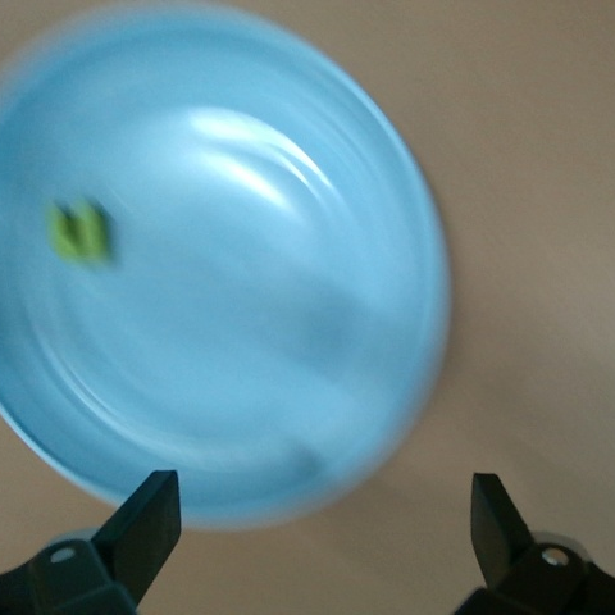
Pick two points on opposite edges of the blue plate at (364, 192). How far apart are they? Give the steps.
Physical size ≈ 21.7 cm
Opposite edges: (47, 47), (344, 491)
Size in the image = √((344 - 47)² + (491 - 47)²) = 534 px
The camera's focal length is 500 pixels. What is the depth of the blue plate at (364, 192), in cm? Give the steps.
Distance = focal length · physical size / size in the image = 500 · 21.7 / 534 = 20.3 cm
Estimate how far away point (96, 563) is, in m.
0.102
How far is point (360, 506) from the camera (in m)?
0.232
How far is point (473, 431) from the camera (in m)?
0.221
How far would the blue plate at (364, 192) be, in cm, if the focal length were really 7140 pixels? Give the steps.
Distance = focal length · physical size / size in the image = 7140 · 21.7 / 534 = 290.1 cm
